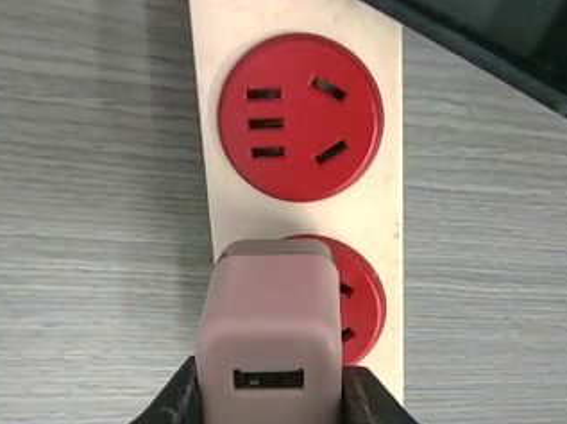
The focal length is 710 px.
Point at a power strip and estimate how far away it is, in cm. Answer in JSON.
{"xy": [296, 110], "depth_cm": 15.1}
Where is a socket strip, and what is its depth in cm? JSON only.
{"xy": [235, 15], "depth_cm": 14.6}
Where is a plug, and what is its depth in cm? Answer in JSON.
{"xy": [270, 315], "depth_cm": 12.4}
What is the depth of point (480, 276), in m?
0.256
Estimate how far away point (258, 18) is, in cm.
14.6
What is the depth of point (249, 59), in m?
0.147
